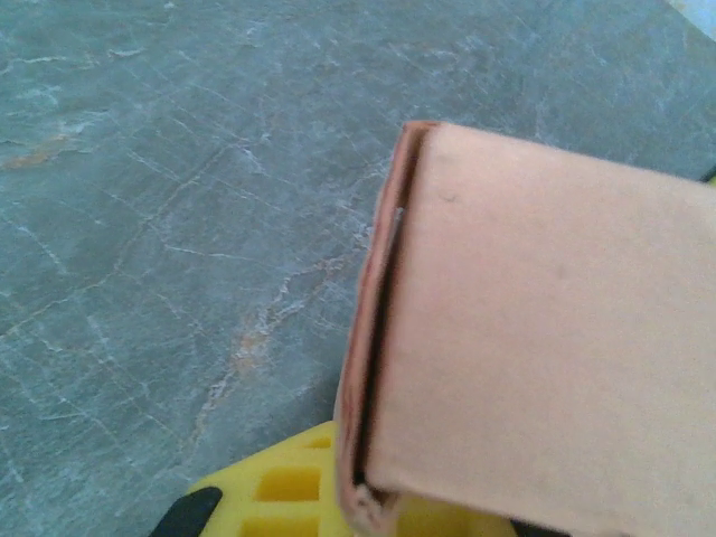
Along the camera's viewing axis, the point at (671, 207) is 5 cm out.
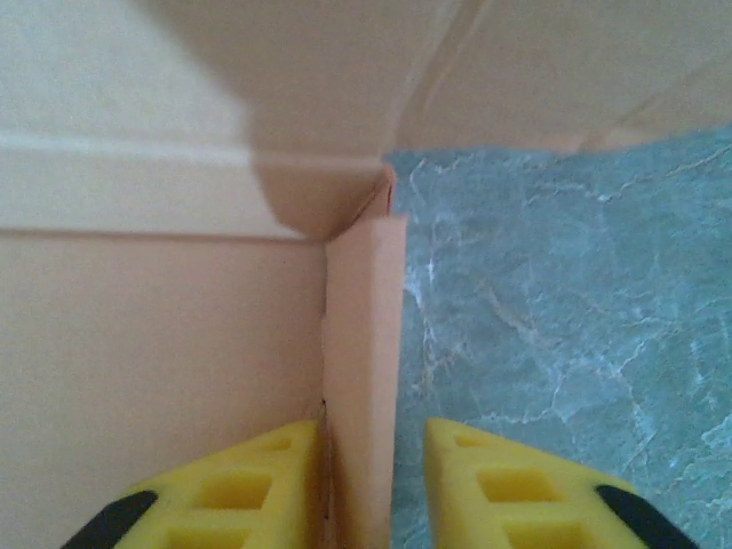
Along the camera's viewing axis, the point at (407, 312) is 11 cm out.
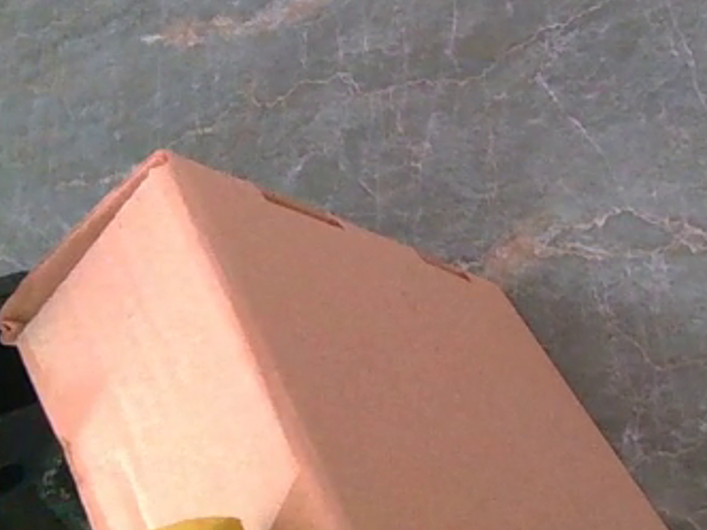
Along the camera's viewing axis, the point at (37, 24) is 38 cm out.
